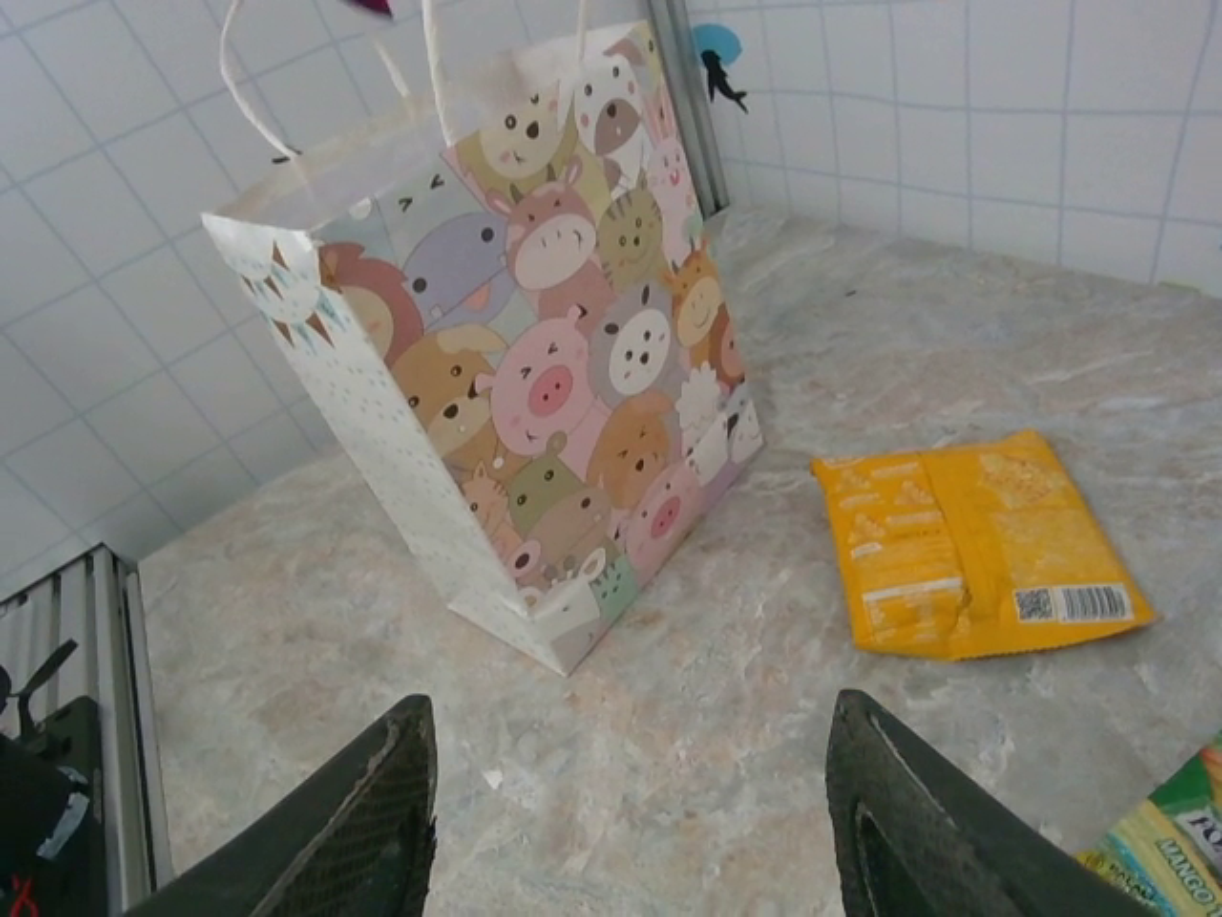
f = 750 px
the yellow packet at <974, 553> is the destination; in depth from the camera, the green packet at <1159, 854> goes farther
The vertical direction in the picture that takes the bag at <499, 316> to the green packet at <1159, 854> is down.
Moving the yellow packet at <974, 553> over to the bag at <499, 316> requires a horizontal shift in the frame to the left.
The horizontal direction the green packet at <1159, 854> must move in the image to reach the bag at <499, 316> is left.
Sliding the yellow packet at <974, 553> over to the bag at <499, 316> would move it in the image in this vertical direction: up.
